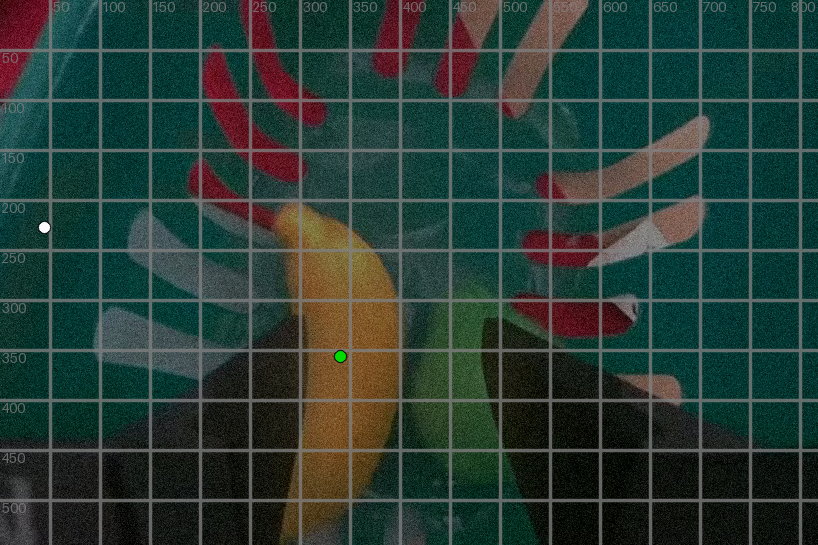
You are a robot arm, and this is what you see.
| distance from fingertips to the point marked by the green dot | 2.5 cm |
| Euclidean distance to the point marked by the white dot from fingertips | 7.4 cm |
